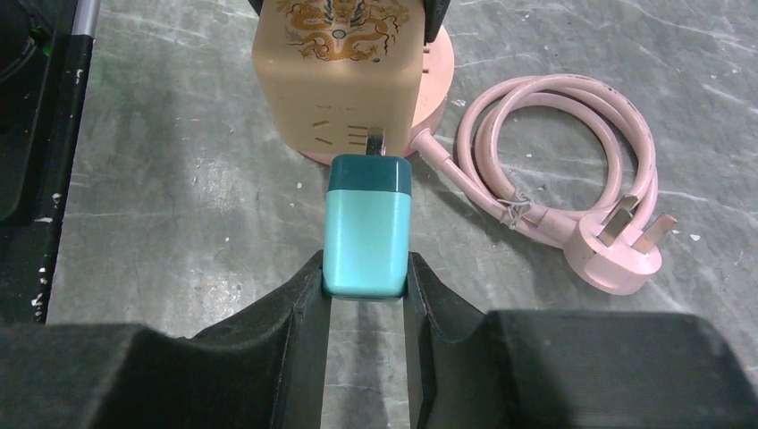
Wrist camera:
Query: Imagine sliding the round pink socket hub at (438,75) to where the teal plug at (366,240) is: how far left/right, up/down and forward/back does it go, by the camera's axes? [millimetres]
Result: left 33; down 79; back 82
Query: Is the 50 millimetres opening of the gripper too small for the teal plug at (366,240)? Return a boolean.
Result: False
